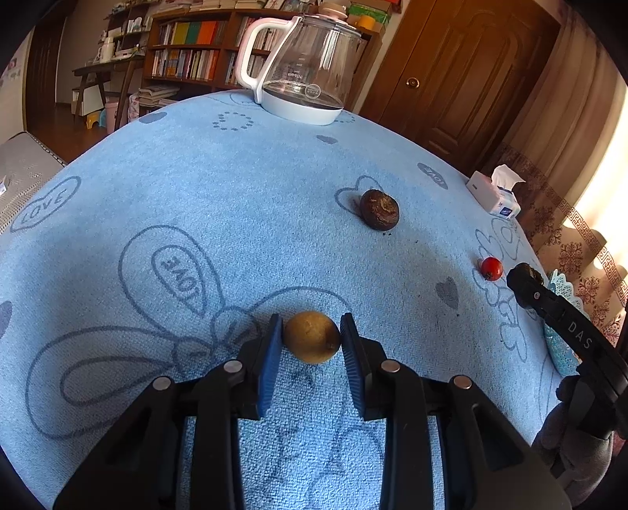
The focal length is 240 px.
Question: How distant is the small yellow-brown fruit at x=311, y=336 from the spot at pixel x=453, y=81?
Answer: That's roughly 150.1 cm.

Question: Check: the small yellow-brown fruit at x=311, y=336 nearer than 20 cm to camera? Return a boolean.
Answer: True

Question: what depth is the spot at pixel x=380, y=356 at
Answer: Somewhere near 8.3 cm.

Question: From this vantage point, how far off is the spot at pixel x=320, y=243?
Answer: The camera is 17.7 cm from the spot at pixel x=320, y=243.

